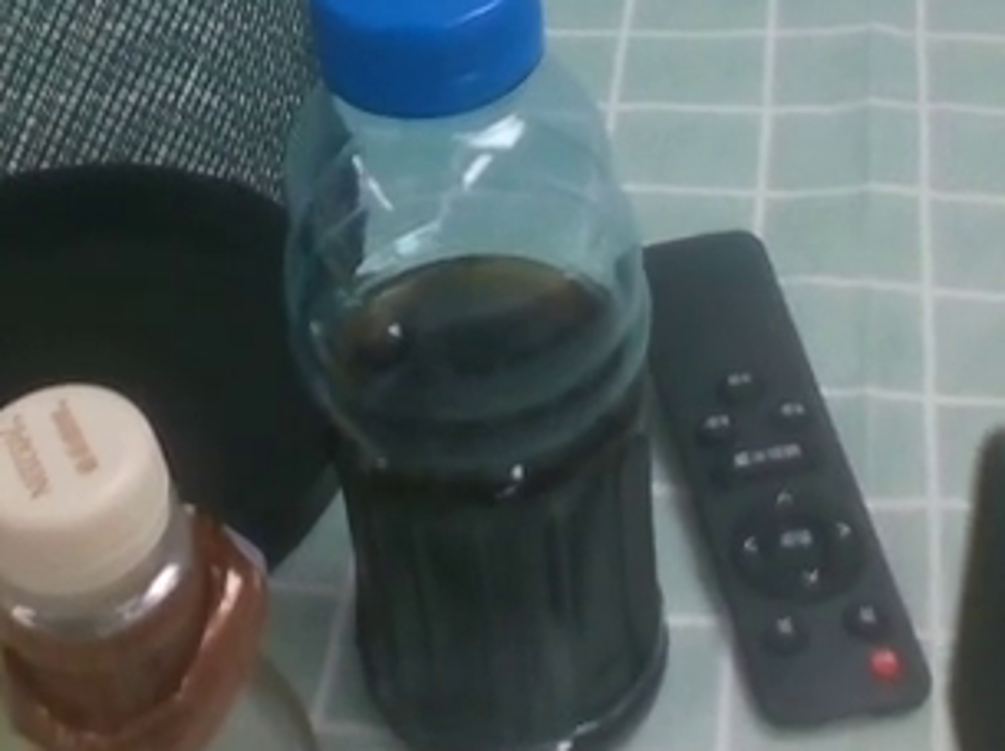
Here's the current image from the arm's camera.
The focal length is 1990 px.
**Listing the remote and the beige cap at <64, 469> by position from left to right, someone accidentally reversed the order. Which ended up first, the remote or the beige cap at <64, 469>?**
The remote.

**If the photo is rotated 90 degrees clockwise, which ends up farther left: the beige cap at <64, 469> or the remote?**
The remote.

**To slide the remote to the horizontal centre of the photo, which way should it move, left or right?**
Left.

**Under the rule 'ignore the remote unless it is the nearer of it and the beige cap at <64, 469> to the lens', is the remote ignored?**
Yes.

